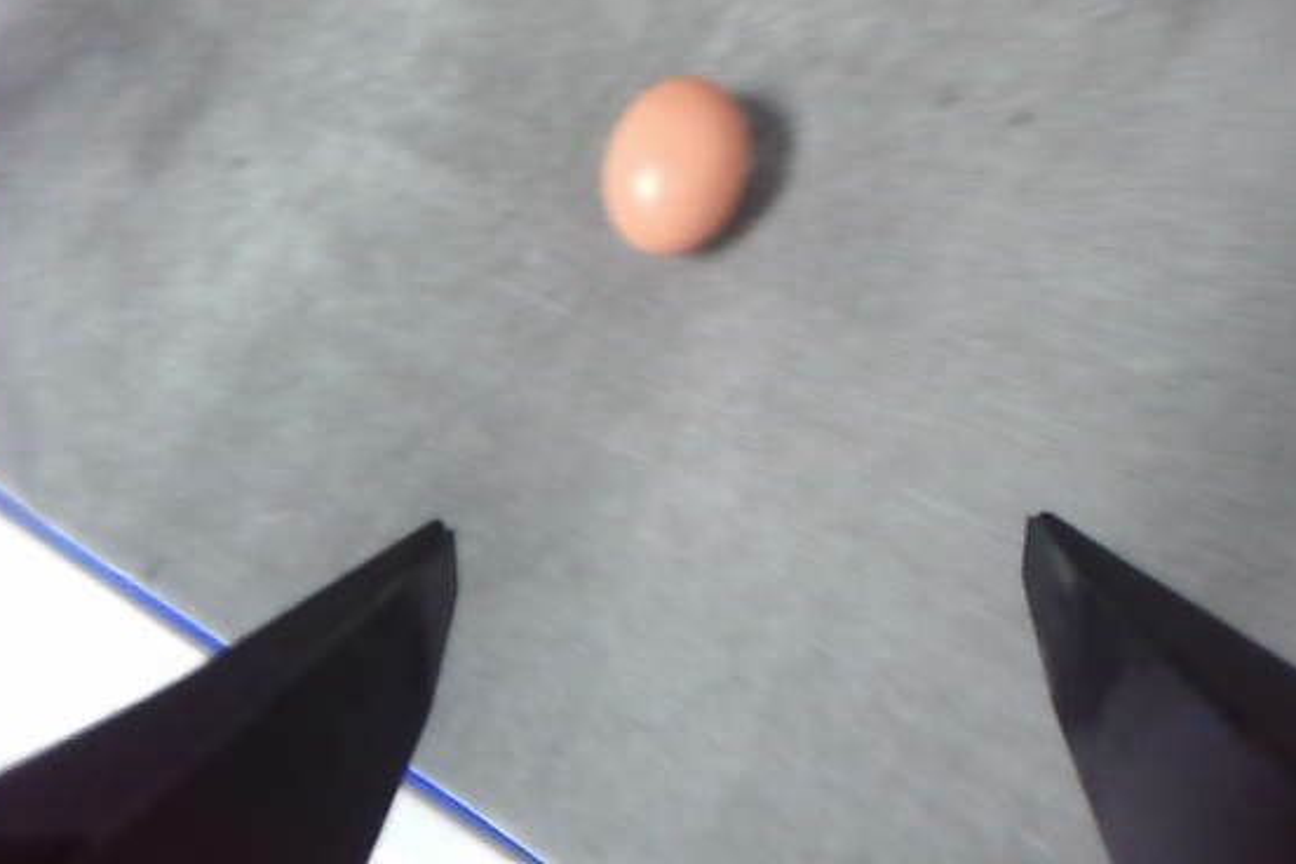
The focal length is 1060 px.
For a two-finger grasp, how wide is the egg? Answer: About 4.6 centimetres
